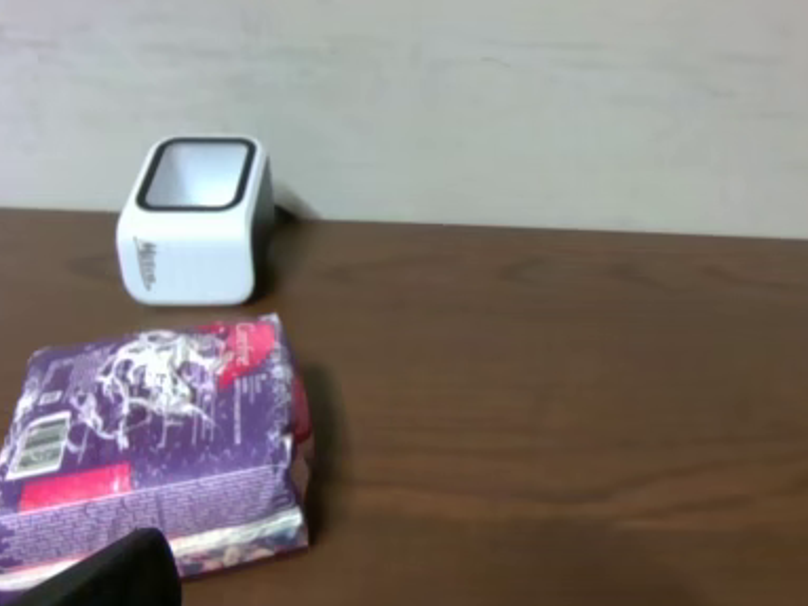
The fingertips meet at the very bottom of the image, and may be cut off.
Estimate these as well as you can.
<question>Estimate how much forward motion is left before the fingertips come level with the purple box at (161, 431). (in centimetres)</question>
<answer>Still 16 cm.</answer>
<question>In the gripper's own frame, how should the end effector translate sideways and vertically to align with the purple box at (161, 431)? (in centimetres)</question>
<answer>Shift 14 cm left and 8 cm down.</answer>
